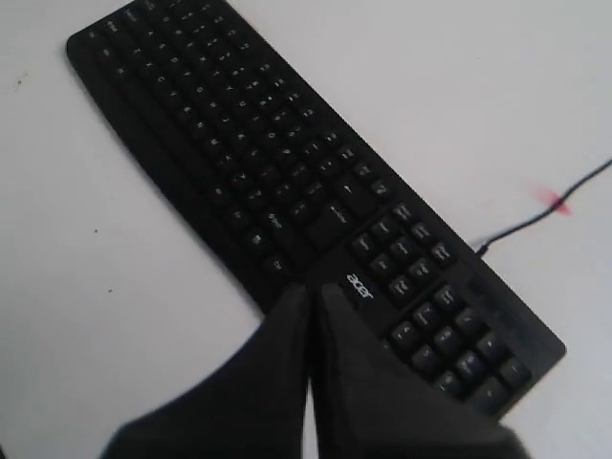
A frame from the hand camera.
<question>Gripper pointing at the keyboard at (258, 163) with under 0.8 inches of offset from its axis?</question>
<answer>nope</answer>
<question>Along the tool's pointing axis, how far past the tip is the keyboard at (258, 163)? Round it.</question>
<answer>~0.25 meters</answer>
